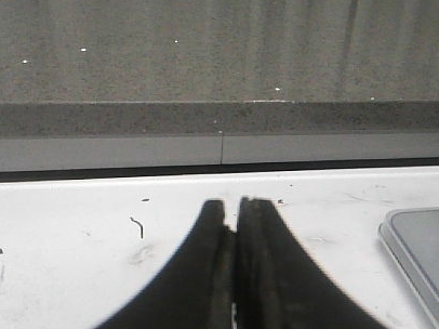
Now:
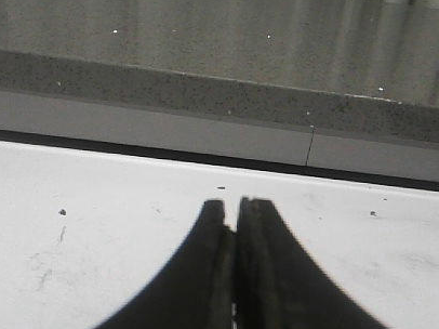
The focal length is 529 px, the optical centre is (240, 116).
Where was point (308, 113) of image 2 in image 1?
[215, 121]
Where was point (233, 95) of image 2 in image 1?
[144, 115]
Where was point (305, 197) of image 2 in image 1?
[221, 196]
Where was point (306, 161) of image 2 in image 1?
[220, 160]
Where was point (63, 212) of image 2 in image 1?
[0, 251]
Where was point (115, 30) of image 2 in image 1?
[24, 60]
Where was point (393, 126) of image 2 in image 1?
[290, 121]
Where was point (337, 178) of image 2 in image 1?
[250, 170]
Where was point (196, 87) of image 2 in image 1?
[109, 112]
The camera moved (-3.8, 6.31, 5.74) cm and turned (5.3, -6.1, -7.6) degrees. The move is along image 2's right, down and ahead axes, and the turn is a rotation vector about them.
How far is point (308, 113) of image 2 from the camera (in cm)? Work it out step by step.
Same point in image 1: (215, 121)
Lens distortion: small
Corrected for the turn = (215, 121) rotated by (-5.3, 6.1, 7.6) degrees = (268, 170)
Parallax in y = 170 − 113 = 57 px
Pixels from centre = 170 − 116 = 54 px
Depth = (focal length × move down − pixels from centre × move ahead) / parallax = (529 × 6.31 − 54 × 5.74) / 57 = (3337.99 − 309.96) / 57 = 3028.03 / 57 = 53.1 cm
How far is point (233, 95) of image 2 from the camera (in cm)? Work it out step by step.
Same point in image 1: (144, 115)
Lens distortion: small
Corrected for the turn = (144, 115) rotated by (-5.3, 6.1, 7.6) degrees = (199, 155)
Parallax in y = 155 − 95 = 60 px
Pixels from centre = 155 − 116 = 39 px
Depth = (focal length × move down − pixels from centre × move ahead) / parallax = (529 × 6.31 − 39 × 5.74) / 60 = (3337.99 − 223.86) / 60 = 3114.13 / 60 = 51.9 cm
